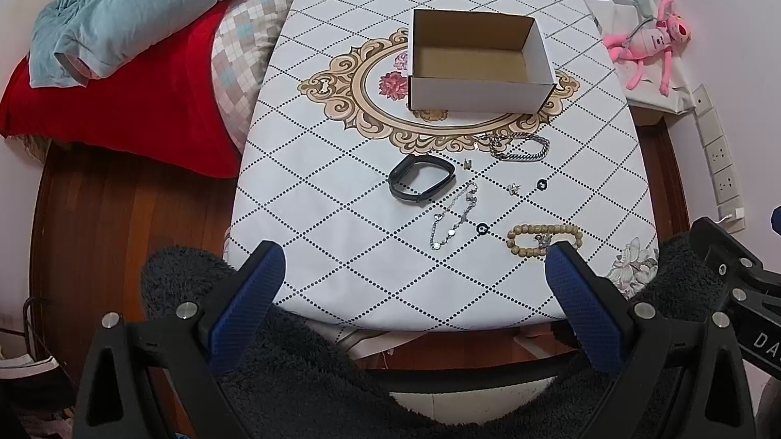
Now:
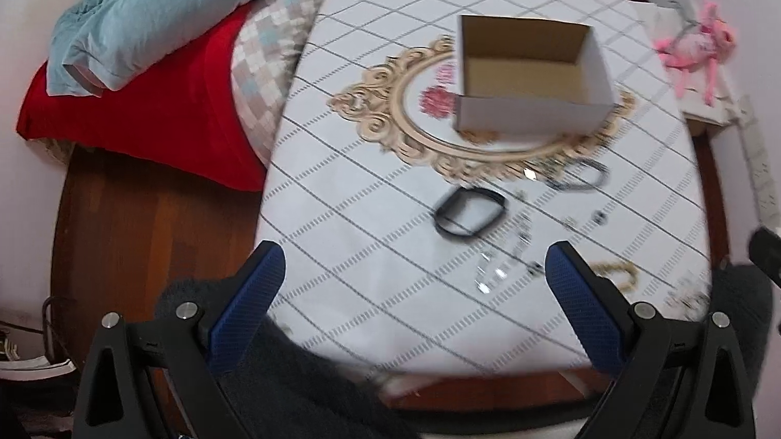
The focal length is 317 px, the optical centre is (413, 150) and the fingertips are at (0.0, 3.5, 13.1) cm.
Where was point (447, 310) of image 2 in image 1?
[404, 265]
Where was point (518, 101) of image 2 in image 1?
[461, 82]
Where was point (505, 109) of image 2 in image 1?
[451, 89]
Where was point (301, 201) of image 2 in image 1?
[273, 173]
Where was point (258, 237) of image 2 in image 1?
[235, 209]
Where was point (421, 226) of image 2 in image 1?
[379, 191]
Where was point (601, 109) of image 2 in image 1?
[541, 89]
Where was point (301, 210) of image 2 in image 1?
[274, 181]
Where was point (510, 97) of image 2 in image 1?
[455, 78]
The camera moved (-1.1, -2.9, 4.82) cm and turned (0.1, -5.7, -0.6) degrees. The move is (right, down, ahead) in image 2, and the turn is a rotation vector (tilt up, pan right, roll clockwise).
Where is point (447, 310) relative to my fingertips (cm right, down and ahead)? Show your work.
Match in image 1: (404, 265)
Lens distortion: too large to triangulate
Estimated depth ≈ 27.8 cm
Right of the camera ≈ 3.3 cm
Down from the camera ≈ 15.5 cm
From the fingertips = (right, down, depth) − fingertips = (3.3, 15.5, 27.8) − (0.0, 3.5, 13.1) = (3.3, 12.0, 14.7) cm
Would closing now pinch that exact spot? no
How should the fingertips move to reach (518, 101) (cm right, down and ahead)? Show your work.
Match in image 1: (461, 82)
Lens distortion: too large to triangulate
Estimated depth ≈ 29.6 cm
Right of the camera ≈ 10.2 cm
Down from the camera ≈ -4.8 cm
From the fingertips = (right, down, depth) − fingertips = (10.2, -4.8, 29.6) − (0.0, 3.5, 13.1) = (10.2, -8.3, 16.5) cm
Would closing now pinch that exact spot? no
